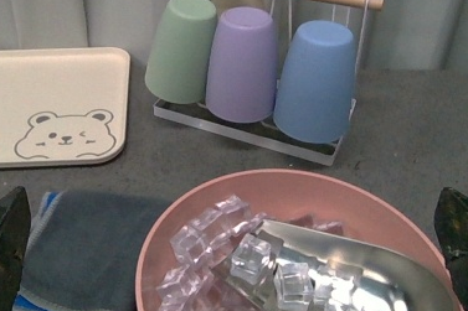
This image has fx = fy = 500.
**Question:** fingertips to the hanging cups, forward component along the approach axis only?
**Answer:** Around 368 mm forward.

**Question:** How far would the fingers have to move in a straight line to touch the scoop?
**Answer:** Distance is 254 mm.

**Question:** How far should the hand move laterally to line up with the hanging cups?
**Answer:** Roughly 52 mm right.

